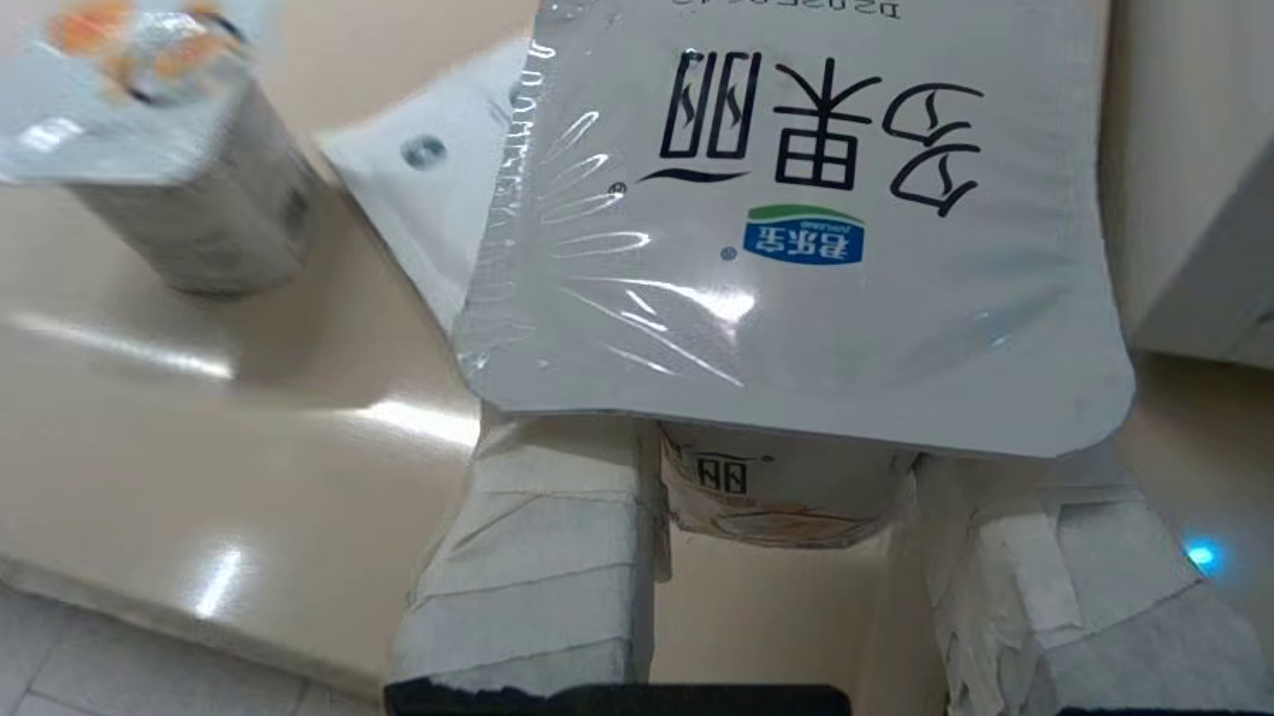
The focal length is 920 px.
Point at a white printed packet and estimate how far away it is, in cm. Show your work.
Location: (790, 251)
Edge pixels: (501, 169), (1099, 224)
Apparent span = √((1099 - 501)² + (224 - 169)²) = 601 px
Physical span ≈ 6.3 cm
Distance from the camera = focal length × physical span / apparent span = 920 × 6.3 / 601 = 9.6 cm
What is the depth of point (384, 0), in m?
0.314
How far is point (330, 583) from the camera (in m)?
0.209
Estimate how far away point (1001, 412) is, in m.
0.085
